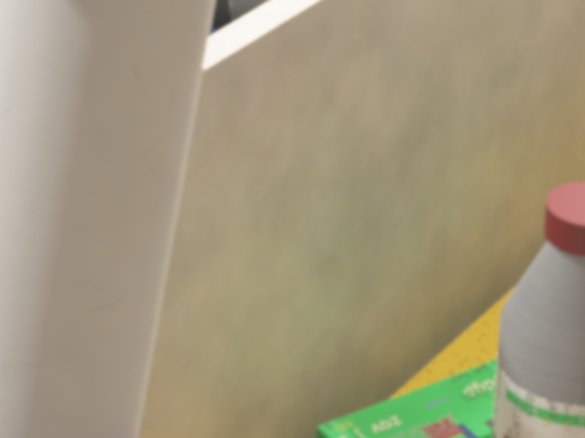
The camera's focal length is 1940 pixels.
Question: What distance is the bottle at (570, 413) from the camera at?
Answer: 0.708 m

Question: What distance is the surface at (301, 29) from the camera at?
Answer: 0.713 m

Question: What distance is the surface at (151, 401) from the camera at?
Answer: 0.708 m

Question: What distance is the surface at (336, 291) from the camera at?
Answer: 0.800 m

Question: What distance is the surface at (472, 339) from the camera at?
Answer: 0.913 m

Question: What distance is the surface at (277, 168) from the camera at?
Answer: 0.730 m

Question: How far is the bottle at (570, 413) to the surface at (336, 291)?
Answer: 0.129 m

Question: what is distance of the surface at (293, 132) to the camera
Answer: 0.731 m

